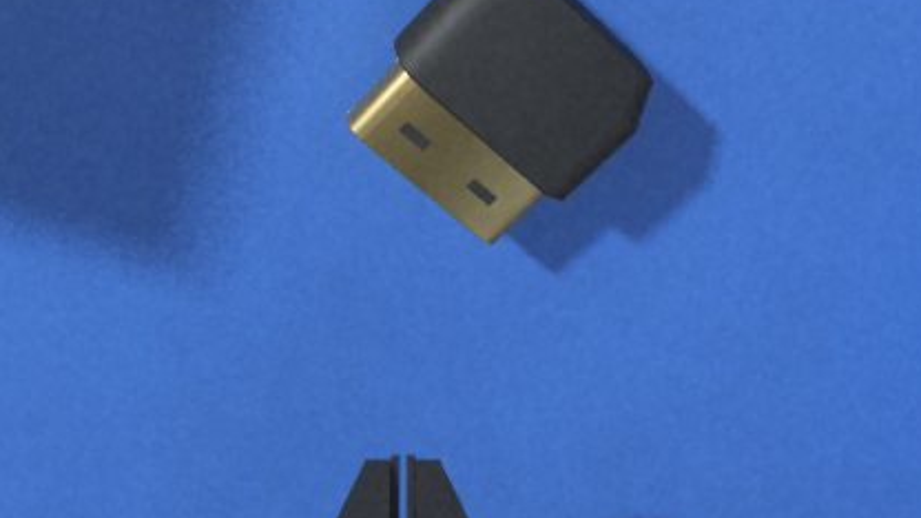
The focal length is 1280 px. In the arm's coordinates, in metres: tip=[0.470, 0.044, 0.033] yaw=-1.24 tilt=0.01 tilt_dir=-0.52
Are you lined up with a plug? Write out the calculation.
Plug: pixel (501, 94)
Spot straight below the gripper: (400, 359)
Gap right in the image ~ 0.012 m
Gap up in the image ~ 0.048 m
Image right, in the arm's axes = (cos(yaw), sin(yaw)) = (cos(-1.24), sin(-1.24)) = (0.325, -0.946)
Image up, in the arm's axes = (-sin(yaw), cos(yaw)) = (0.946, 0.325)
Move = gap right * image right + gap up * image up = 0.012 * (0.325, -0.946) + 0.048 * (0.946, 0.325) = (0.049, 0.004) m
Target = tip + move = (0.470, 0.044) + (0.049, 0.004) = (0.519, 0.048) m
Length of the move = sqrt(0.049**2 + 0.004**2) = 0.049 m
Lined up (within 0.02 m)? 0.049 >= 0.02, so no
